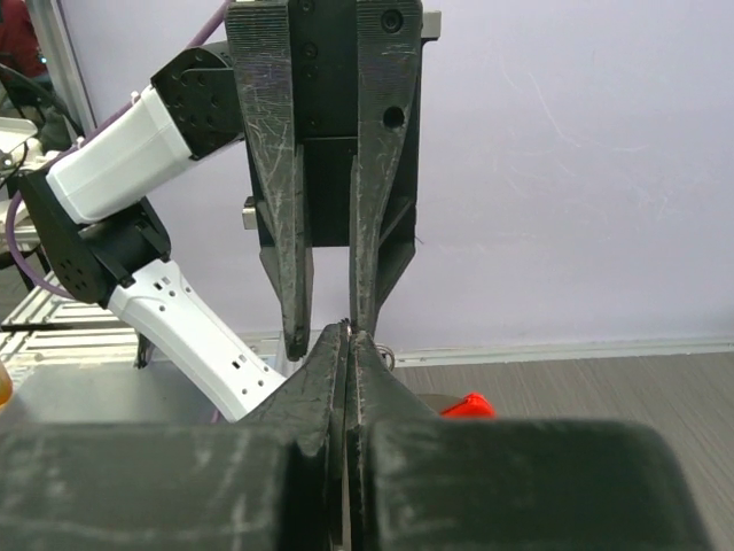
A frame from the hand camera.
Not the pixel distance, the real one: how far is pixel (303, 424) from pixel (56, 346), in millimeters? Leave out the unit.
870
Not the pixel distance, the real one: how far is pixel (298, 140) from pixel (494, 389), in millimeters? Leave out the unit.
593
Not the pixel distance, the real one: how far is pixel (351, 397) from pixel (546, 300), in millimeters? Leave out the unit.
767
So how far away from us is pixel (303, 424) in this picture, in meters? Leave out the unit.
0.078
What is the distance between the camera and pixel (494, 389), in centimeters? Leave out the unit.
70.4
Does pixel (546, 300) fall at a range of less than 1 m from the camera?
yes
